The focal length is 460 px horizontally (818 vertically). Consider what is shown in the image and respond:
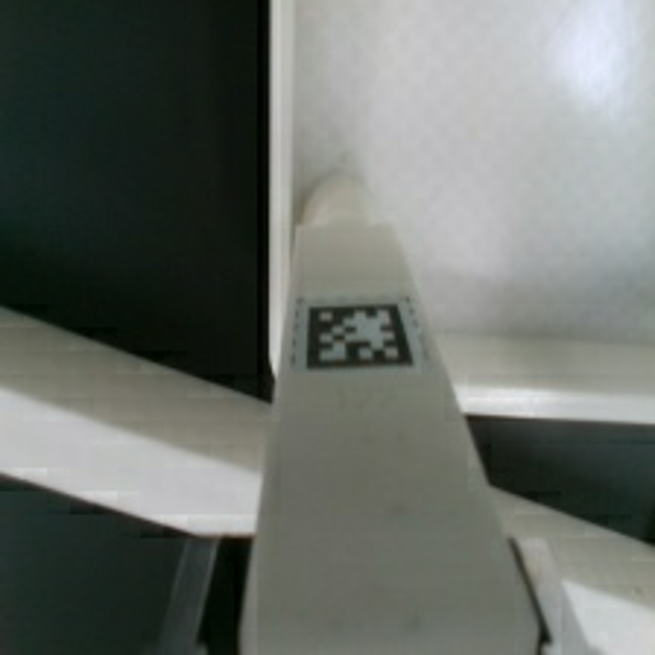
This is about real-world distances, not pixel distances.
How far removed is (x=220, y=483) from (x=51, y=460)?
0.061 meters

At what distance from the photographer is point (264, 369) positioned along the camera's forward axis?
0.645 feet

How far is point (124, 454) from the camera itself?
171 millimetres

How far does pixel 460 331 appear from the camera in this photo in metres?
0.195

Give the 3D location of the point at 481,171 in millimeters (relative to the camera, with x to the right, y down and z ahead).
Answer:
(57, -33, 179)

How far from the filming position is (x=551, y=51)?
0.169 meters

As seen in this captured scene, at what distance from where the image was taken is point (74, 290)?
0.185 metres

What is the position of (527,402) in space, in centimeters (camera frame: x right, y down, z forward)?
(7.5, 1.7, 17.7)

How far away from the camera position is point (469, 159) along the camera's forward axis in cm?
17.7

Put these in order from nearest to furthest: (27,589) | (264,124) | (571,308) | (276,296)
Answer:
(276,296), (264,124), (571,308), (27,589)

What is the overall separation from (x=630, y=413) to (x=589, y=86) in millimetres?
76

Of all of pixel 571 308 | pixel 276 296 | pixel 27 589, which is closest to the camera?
pixel 276 296

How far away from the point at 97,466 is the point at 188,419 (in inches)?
1.30

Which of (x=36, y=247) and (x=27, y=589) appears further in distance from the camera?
(x=27, y=589)

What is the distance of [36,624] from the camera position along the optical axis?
8.86 inches

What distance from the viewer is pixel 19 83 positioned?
165 millimetres

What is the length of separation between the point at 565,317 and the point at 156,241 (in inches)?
6.64

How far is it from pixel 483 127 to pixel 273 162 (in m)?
0.081

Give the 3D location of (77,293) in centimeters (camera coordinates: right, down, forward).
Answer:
(-10.2, -0.6, 18.5)

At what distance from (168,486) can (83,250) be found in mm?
62

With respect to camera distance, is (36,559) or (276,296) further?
(36,559)

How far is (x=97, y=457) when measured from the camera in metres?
0.171

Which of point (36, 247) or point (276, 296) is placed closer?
point (276, 296)
